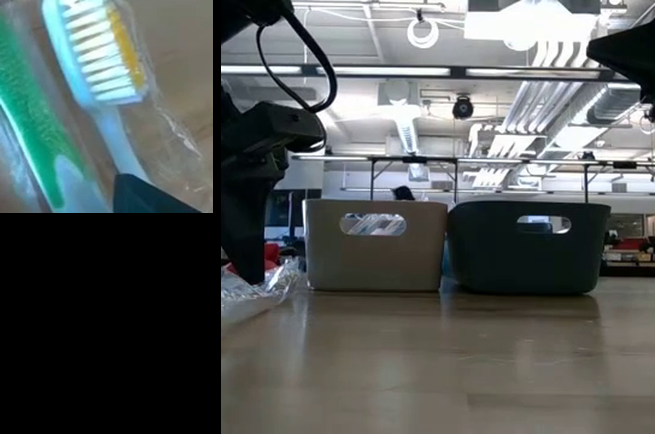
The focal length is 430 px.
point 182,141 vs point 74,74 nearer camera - Point 74,74.
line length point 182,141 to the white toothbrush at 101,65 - 4 cm.
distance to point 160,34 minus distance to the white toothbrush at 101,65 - 2 cm.
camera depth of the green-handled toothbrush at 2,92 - 10 cm.
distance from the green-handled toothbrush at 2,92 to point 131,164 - 4 cm.
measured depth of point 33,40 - 11 cm.
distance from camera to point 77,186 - 11 cm.
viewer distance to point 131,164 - 12 cm.
